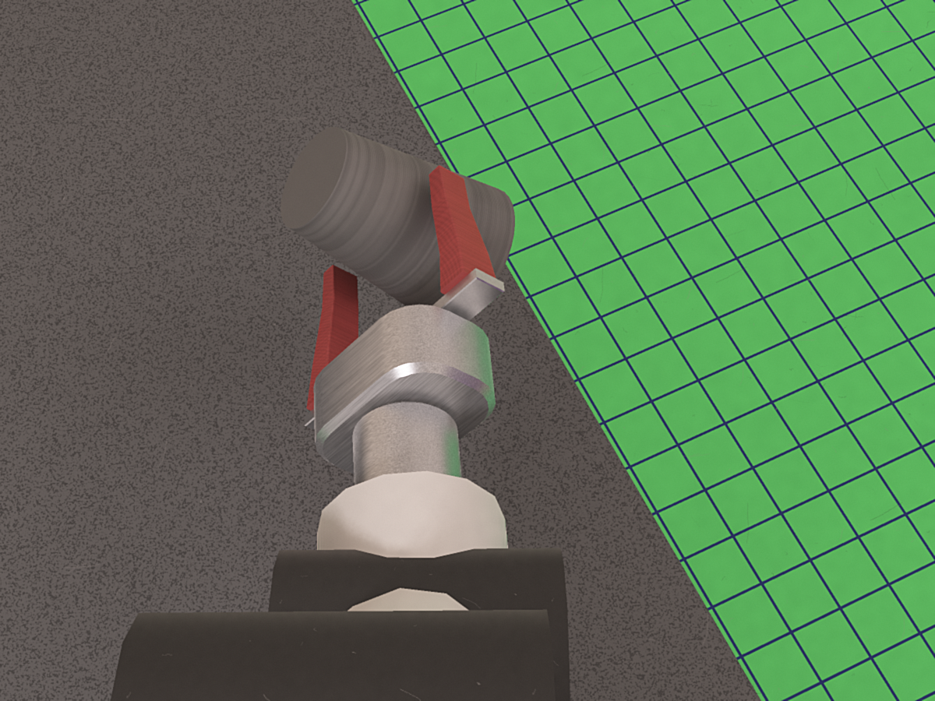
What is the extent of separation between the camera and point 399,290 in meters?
0.81

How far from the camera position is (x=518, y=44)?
1836 mm

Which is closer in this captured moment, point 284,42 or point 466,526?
point 466,526

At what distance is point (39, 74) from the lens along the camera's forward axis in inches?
39.59

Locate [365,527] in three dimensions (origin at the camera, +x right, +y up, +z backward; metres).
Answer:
(-0.039, -0.067, -0.662)

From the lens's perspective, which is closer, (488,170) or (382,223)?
(382,223)

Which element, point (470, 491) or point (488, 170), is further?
point (488, 170)

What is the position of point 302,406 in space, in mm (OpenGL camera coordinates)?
(-85, -29, -903)

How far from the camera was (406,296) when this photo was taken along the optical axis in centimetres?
81.1

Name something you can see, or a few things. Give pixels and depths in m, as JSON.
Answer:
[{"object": "cup", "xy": [383, 213], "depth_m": 0.779}]

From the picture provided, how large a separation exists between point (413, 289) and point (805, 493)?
0.87m

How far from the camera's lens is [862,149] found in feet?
5.81

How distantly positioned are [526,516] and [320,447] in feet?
0.55

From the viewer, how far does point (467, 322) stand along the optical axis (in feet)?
2.41

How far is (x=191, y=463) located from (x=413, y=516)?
25.8 cm

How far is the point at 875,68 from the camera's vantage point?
1821 millimetres

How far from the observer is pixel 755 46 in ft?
6.02

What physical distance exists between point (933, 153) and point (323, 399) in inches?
46.50
